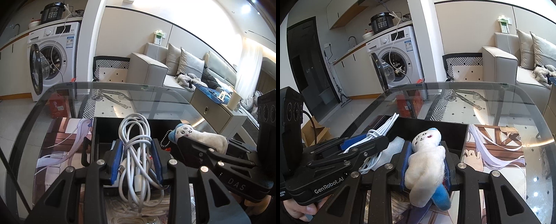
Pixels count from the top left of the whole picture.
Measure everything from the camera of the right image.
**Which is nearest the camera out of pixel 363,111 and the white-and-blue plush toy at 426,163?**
Closer: the white-and-blue plush toy at 426,163

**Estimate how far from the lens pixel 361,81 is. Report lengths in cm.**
Around 163.6 cm.

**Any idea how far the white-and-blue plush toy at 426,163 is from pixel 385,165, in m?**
They're about 0.033 m apart.

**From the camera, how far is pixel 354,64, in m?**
That's 1.471 m.

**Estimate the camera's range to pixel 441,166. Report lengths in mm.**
Close to 74 mm.

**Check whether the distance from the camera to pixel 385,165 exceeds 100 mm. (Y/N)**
N

